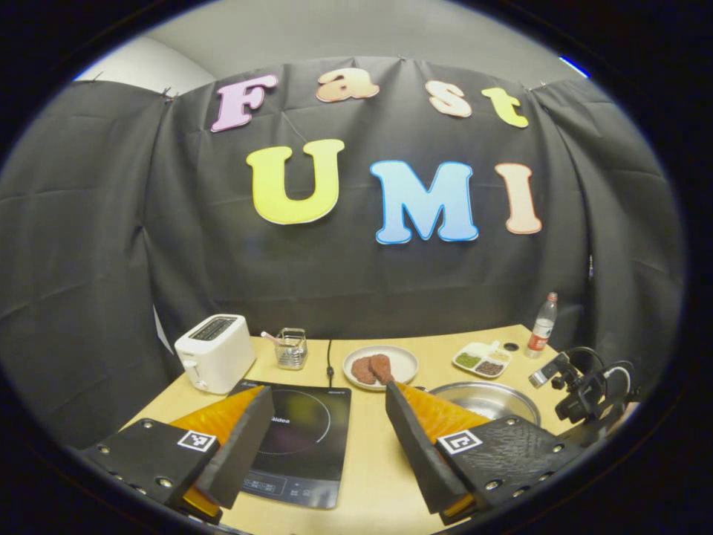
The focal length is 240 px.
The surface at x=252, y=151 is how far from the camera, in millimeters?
745 mm
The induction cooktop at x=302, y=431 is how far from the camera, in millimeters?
346 mm
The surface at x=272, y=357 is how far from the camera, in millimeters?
715 mm
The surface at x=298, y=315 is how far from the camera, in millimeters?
872 mm
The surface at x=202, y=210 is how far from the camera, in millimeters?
773 mm
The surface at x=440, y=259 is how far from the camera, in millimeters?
830 mm
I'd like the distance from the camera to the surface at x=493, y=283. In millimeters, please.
843 mm
